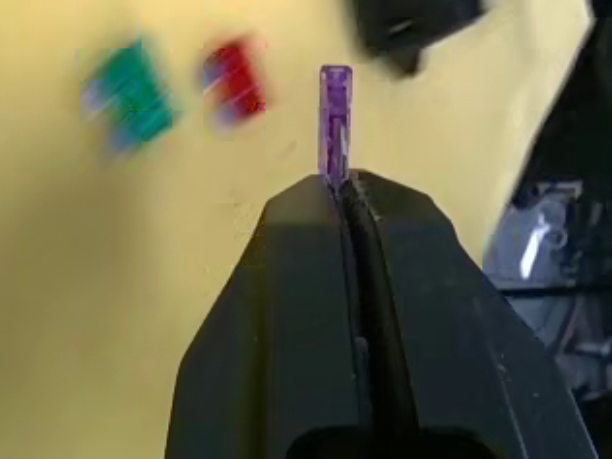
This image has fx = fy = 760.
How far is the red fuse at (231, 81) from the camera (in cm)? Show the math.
True size ≈ 1.7 cm
Edges: (221, 48), (243, 120)
Apparent size = √((243 - 221)² + (120 - 48)²) = 75 px
Depth = focal length × true size / apparent size = 760 × 1.7 / 75 = 17.2 cm
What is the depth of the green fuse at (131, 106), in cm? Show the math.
True size ≈ 1.7 cm
Edges: (106, 61), (150, 141)
Apparent size = √((150 - 106)² + (141 - 61)²) = 91 px
Depth = focal length × true size / apparent size = 760 × 1.7 / 91 = 14.2 cm
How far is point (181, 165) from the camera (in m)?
0.155
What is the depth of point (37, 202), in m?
0.123
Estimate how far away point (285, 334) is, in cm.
6.5
